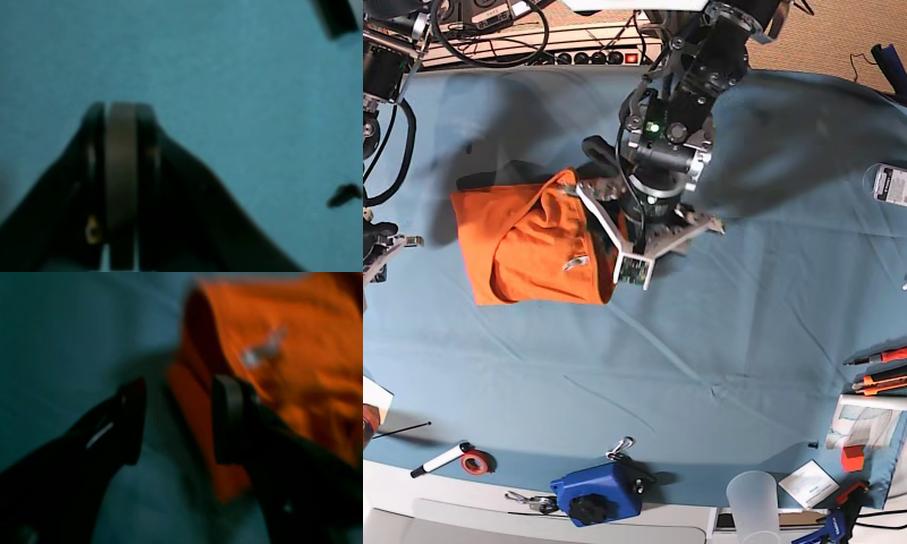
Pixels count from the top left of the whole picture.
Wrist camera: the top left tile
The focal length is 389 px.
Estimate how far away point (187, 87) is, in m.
0.186
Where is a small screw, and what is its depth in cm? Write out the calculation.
Pixel: (345, 194)
Edge pixels: (327, 200), (360, 188)
Size in the image = sqrt((360 - 327)^2 + (200 - 188)^2) = 35 px
Actual size ≈ 1.8 cm
Distance = focal length * actual size / size in the image = 389 * 1.8 / 35 = 20.0 cm
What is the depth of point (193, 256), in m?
0.077
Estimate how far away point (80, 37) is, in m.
0.176
